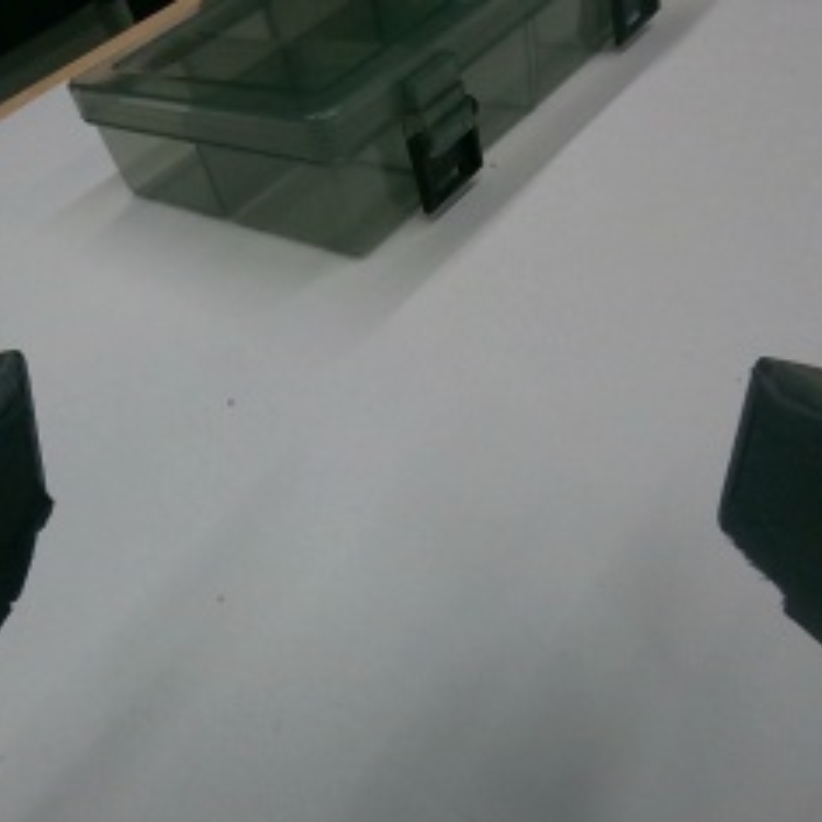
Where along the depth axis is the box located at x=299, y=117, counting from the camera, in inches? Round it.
8 inches
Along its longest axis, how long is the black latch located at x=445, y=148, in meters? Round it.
0.04 meters
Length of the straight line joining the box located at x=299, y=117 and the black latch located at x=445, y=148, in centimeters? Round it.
5 centimeters
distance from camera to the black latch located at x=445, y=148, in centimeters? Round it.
22 centimeters
